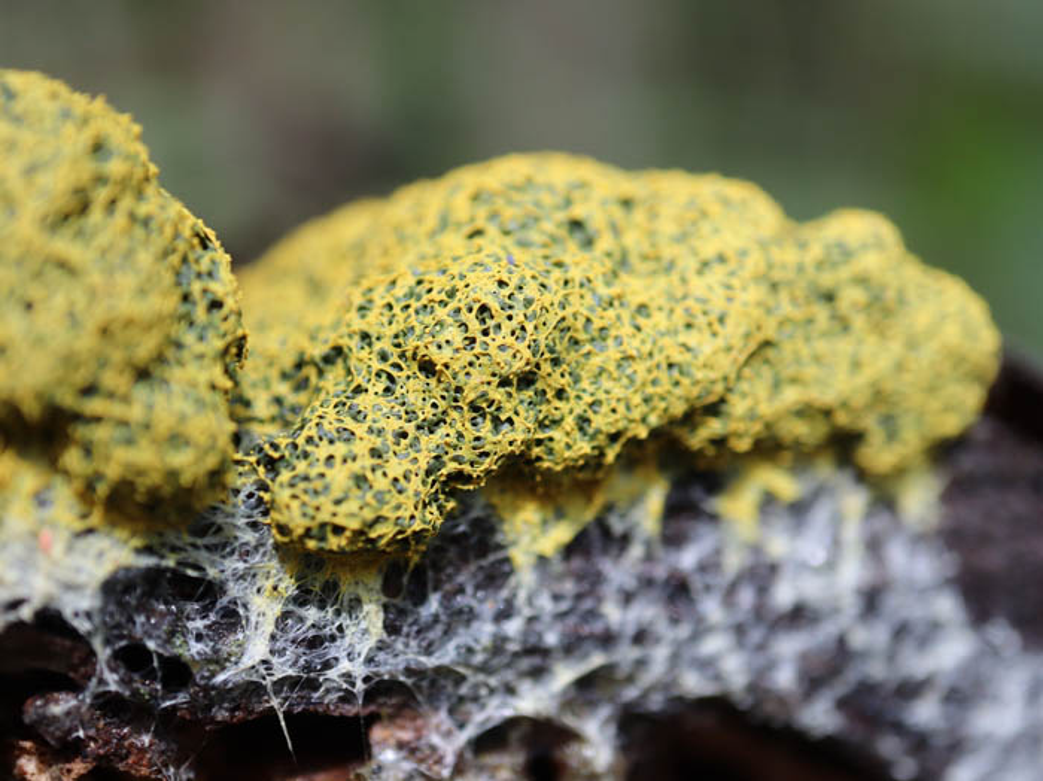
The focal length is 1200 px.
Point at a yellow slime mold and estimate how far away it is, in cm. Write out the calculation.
Location: (581, 339)
Endpoints: (248, 368), (981, 309)
Size in the image = sqrt((981 - 248)^2 + (368 - 309)^2) = 735 px
True size ≈ 3.8 cm
Distance = focal length * true size / size in the image = 1200 * 3.8 / 735 = 6.2 cm
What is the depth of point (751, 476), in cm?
6.8
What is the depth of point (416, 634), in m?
0.059
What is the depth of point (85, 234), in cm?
5.1
